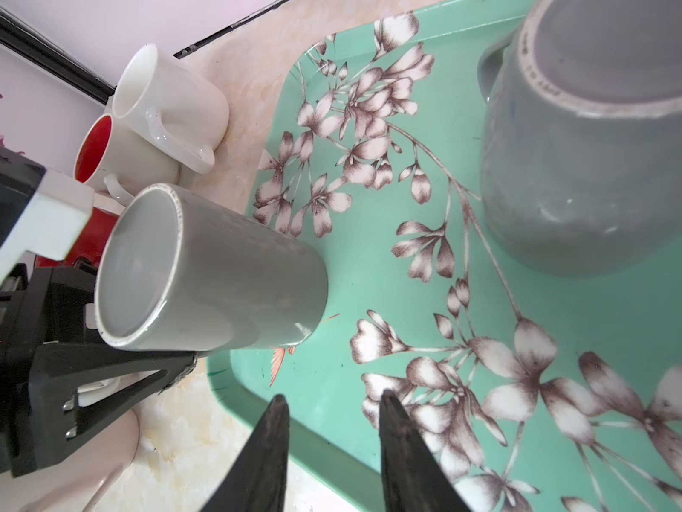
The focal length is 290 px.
Depth comparison of the green flowered tray at x=377, y=275 and point x=161, y=191: the farther is the green flowered tray at x=377, y=275.
As for point x=337, y=432 and point x=390, y=73, the farther away is point x=390, y=73.
From where the picture was taken, point x=565, y=119 is about 8 cm away.
The estimated distance from the green flowered tray at x=377, y=275 to point x=214, y=131 is 25 cm.
The distance from the camera to point x=214, y=131 is 32 cm.
The distance from the camera to point x=186, y=83 is 29 cm.
The distance from the camera to point x=80, y=274 is 20 cm.
